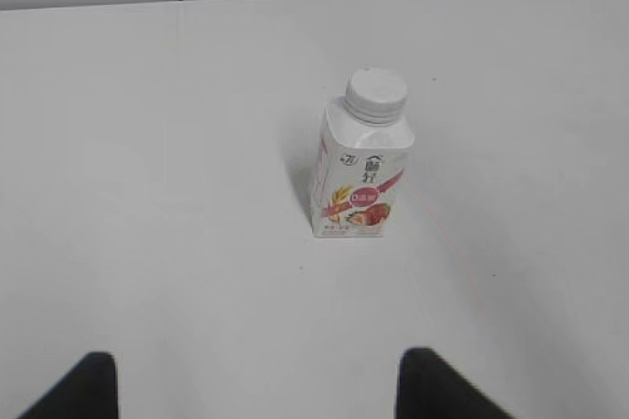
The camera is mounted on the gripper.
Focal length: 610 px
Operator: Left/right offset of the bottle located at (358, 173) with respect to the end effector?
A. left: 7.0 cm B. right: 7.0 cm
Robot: B. right: 7.0 cm
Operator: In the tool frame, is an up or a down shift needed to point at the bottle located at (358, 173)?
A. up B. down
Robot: B. down
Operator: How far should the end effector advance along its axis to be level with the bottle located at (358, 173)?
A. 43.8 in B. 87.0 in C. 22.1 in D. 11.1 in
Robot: D. 11.1 in
